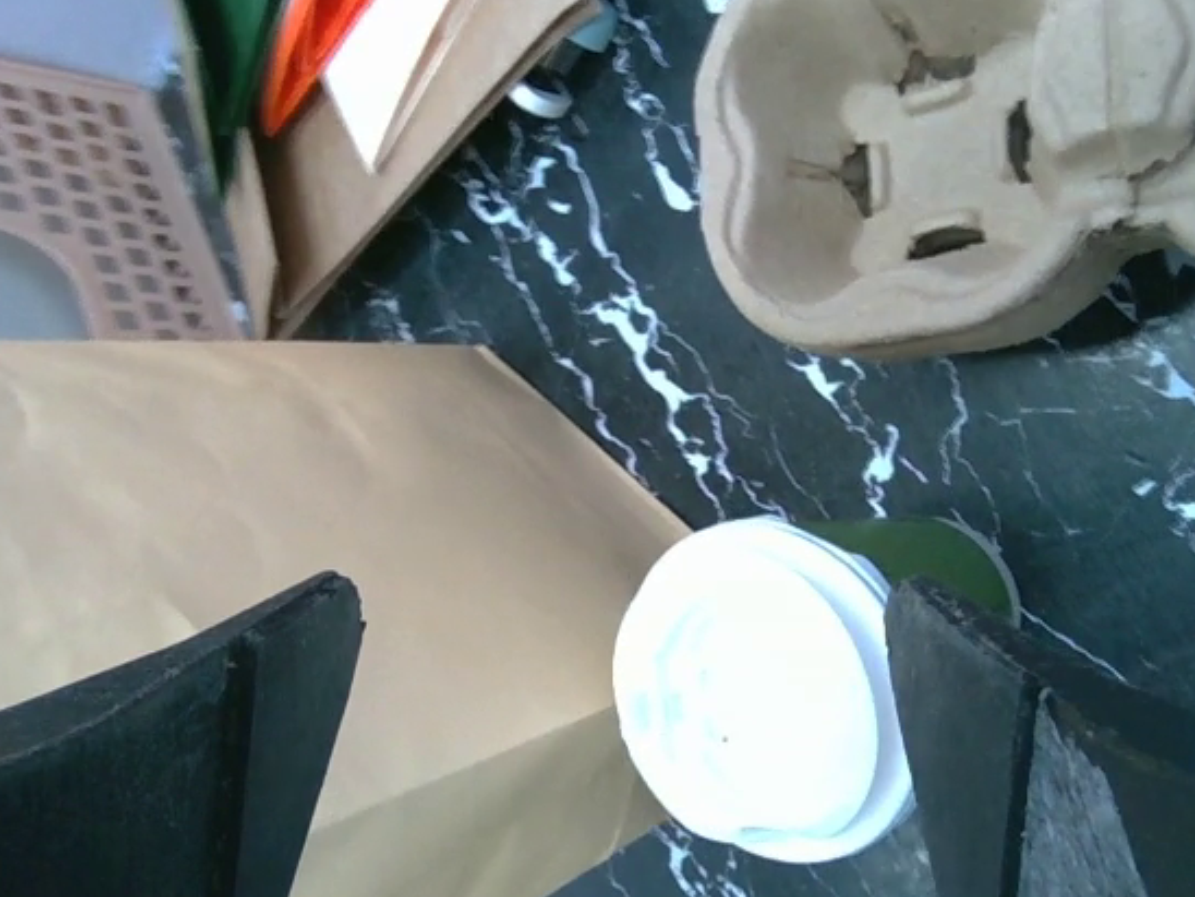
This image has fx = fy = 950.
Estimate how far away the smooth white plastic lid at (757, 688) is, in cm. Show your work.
Actual size: about 8.5 cm
Edge pixels: (738, 523), (777, 859)
Apparent size = sqrt((777 - 738)^2 + (859 - 523)^2) = 338 px
Distance = focal length * actual size / apparent size = 950 * 8.5 / 338 = 23.9 cm
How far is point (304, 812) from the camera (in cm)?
12.8
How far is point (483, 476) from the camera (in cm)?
35.0
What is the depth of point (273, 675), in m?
0.12
